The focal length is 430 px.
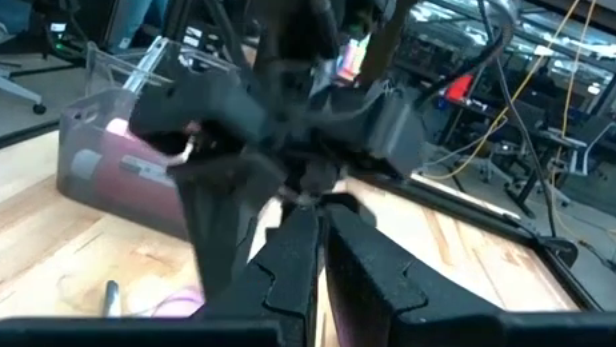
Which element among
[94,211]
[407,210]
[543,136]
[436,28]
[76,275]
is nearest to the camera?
[76,275]

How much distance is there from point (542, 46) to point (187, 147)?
432.5cm

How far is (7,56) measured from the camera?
9.392ft

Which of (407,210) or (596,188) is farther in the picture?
(596,188)

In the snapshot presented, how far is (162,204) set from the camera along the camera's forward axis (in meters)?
0.397

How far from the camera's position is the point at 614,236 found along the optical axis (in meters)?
4.260

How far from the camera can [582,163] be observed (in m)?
4.108

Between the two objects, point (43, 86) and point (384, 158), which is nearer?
point (384, 158)

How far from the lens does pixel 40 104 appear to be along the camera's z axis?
233.6cm

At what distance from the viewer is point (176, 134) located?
19.7 cm

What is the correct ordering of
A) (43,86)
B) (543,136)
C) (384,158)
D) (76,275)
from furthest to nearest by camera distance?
(543,136) > (43,86) > (76,275) > (384,158)

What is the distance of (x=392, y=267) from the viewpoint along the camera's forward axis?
0.072 metres

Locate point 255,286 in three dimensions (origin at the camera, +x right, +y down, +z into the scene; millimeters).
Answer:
(-8, 17, 67)

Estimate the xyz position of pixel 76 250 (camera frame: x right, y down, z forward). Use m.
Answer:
(-0.188, 0.062, 0.343)

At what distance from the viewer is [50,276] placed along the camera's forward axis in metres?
0.309

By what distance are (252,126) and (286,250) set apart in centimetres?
12.7

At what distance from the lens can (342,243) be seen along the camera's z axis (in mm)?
85

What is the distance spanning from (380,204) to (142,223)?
1.307ft

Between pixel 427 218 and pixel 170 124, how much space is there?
590mm

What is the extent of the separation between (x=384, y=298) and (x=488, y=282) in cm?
58.3

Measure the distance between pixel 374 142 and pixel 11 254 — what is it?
27.9 cm

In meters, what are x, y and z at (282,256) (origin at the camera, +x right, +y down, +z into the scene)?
(-0.005, 0.015, 0.077)

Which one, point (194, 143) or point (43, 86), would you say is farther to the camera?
point (43, 86)
